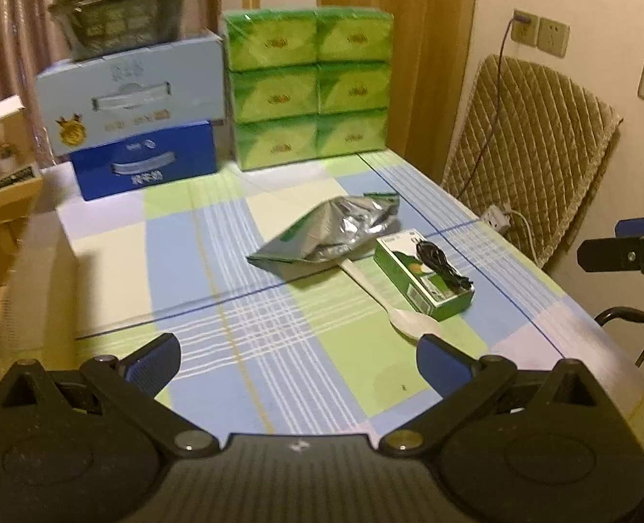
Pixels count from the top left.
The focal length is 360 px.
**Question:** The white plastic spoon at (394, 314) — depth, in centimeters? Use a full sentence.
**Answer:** The white plastic spoon at (394, 314) sits 35.3 cm from the camera.

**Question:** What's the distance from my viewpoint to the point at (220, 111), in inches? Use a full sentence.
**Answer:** From where the picture was taken, the point at (220, 111) is about 19.0 in away.

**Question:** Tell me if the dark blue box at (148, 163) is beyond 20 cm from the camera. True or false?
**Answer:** True

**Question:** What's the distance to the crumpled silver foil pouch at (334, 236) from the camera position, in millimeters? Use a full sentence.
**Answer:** The z-distance from the camera to the crumpled silver foil pouch at (334, 236) is 396 mm.

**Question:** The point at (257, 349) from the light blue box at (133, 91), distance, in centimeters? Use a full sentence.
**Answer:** The light blue box at (133, 91) lies at a distance from the point at (257, 349) of about 37.9 cm.

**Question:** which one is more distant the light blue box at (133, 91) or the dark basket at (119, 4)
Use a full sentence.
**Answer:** Between the dark basket at (119, 4) and the light blue box at (133, 91), the one that lies farther from the camera is the light blue box.

